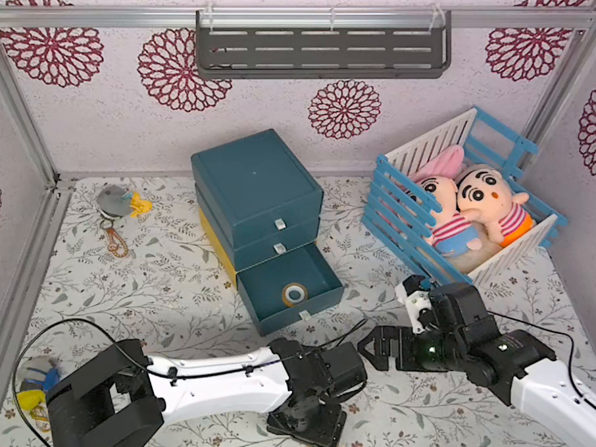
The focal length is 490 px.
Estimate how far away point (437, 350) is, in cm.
69.6
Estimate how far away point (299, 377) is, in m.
0.583
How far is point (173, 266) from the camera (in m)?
1.065
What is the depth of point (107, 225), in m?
1.136
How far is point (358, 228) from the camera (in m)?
1.137
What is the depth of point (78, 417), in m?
0.470
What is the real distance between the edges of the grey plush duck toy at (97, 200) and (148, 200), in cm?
12.6
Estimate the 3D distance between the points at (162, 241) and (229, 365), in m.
0.620
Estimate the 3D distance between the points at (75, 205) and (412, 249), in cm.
78.9
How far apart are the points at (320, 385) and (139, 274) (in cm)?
57.3
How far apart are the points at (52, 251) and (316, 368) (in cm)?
71.9
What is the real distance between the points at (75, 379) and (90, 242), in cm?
66.9
